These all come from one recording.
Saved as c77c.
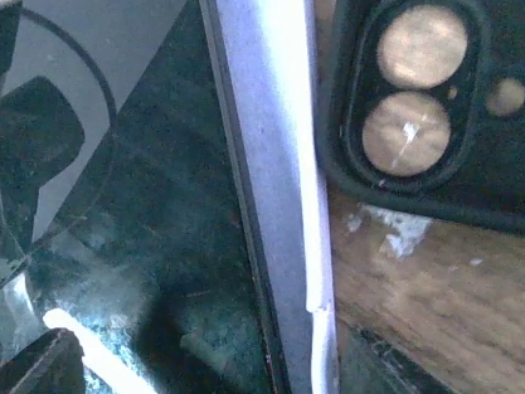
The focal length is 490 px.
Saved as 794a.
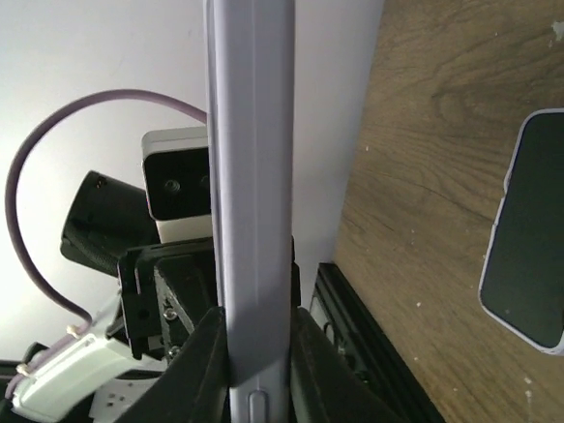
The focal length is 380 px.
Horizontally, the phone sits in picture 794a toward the right.
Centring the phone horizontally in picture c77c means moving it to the right.
